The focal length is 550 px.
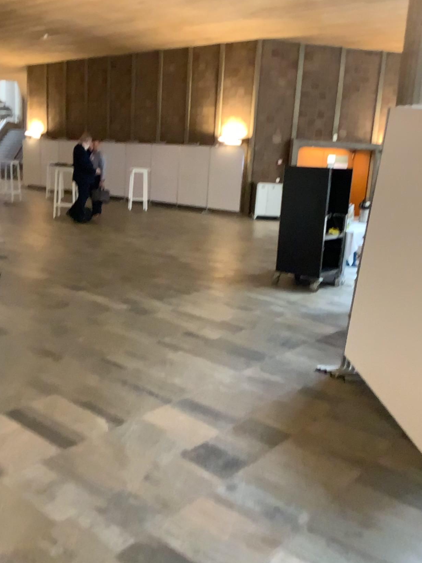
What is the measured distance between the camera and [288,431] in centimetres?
320

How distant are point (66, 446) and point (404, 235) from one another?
2.27 meters

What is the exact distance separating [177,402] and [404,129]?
7.20 ft

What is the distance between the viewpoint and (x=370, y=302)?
3738mm

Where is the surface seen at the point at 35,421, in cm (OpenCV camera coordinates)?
(-100, 79, 311)

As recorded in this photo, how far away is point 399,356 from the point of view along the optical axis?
3.28 m

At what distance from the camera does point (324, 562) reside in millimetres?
2156

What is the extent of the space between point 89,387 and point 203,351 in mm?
1089

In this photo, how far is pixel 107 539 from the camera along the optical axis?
7.21 feet

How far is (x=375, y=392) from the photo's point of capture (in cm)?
361

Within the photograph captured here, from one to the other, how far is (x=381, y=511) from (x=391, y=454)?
1.82 ft

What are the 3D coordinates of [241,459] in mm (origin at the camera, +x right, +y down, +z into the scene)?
(159, 926, 2863)

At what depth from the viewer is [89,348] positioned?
4.30 meters

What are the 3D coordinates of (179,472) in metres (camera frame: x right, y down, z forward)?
(-0.15, 0.94, 2.71)

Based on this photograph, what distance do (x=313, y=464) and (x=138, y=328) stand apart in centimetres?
236

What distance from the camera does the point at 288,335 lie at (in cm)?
493

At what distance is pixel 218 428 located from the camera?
3.18 m
